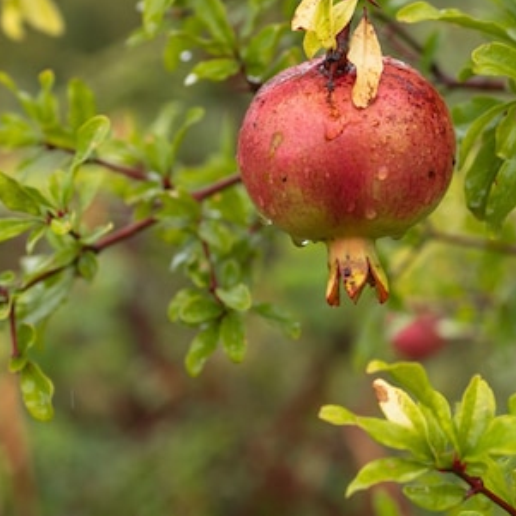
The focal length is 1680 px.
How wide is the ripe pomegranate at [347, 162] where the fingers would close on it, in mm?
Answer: 76 mm
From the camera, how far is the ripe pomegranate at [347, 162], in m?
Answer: 0.595 m
